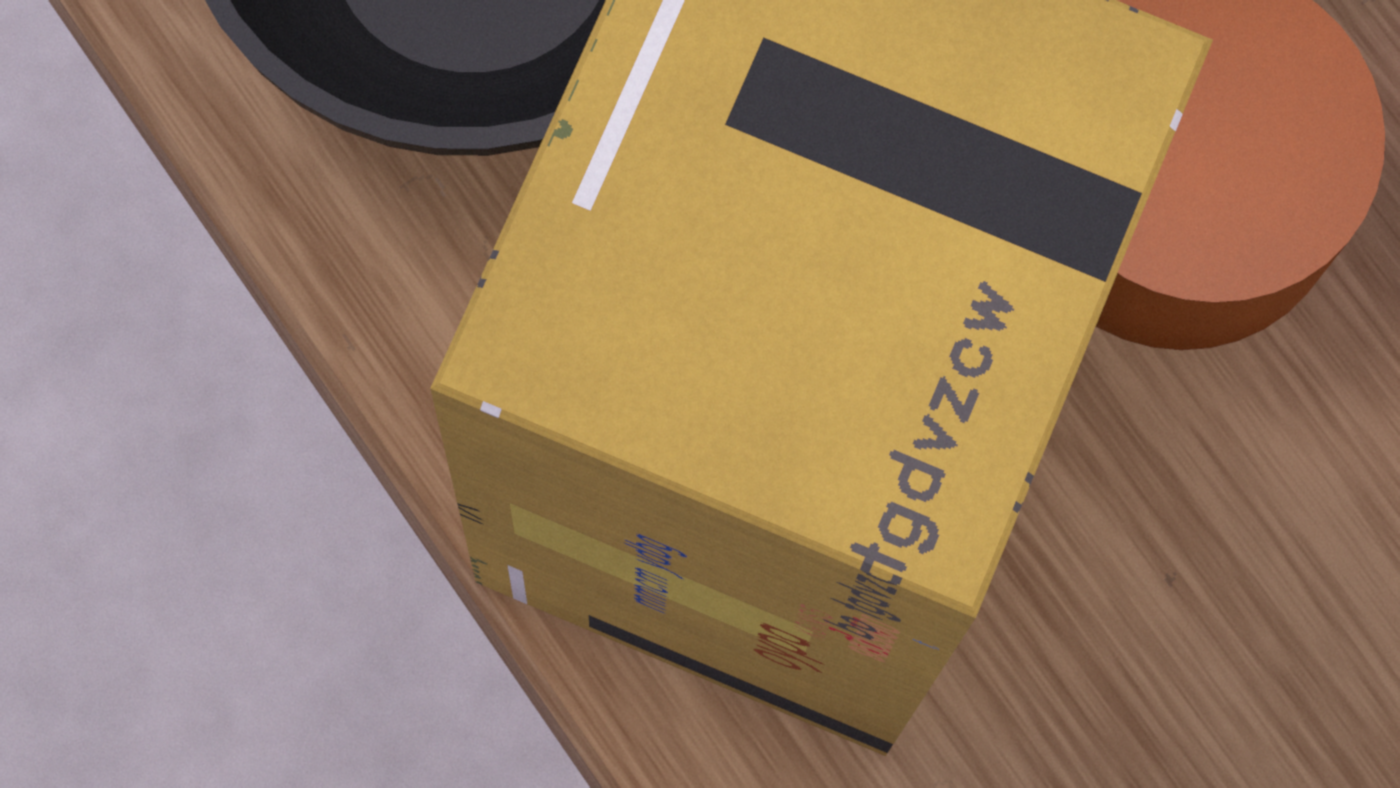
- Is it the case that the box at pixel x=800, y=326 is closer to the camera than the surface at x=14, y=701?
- Yes
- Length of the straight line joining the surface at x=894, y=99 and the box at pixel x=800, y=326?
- I'd say 0.027 metres.
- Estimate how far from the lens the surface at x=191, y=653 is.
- That's 1.265 metres.
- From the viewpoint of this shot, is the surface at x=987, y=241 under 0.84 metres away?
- Yes
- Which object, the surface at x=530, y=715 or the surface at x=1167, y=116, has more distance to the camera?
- The surface at x=530, y=715 is farther.
